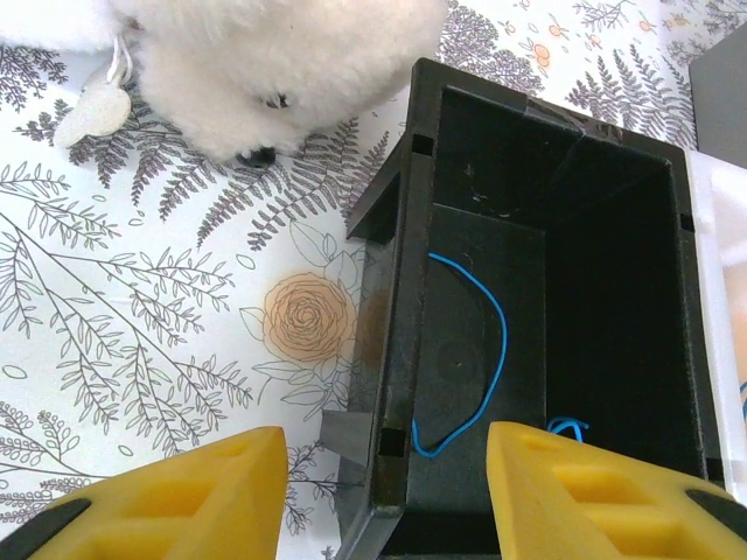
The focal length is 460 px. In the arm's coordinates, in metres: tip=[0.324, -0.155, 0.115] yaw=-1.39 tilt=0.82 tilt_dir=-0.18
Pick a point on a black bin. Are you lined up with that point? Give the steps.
Black bin: at (385, 222)
Going straight down, the gripper lands at: (350, 441)
Error right in the picture ~ 0.027 m
Error up in the picture ~ 0.082 m
Picture right, in the arm's axes = (cos(yaw), sin(yaw)) = (cos(-1.39), sin(-1.39)) = (0.180, -0.984)
Picture up, in the arm's axes = (-sin(yaw), cos(yaw)) = (0.984, 0.180)
Move = error right * picture right + error up * picture up = 0.027 * (0.180, -0.984) + 0.082 * (0.984, 0.180) = (0.086, -0.012) m
Goal = tip + move = (0.324, -0.155) + (0.086, -0.012) = (0.410, -0.167) m
Length of the move = sqrt(0.086**2 + (-0.012)**2) = 0.087 m
Lined up (within 0.02 m)? 0.087 >= 0.02, so no
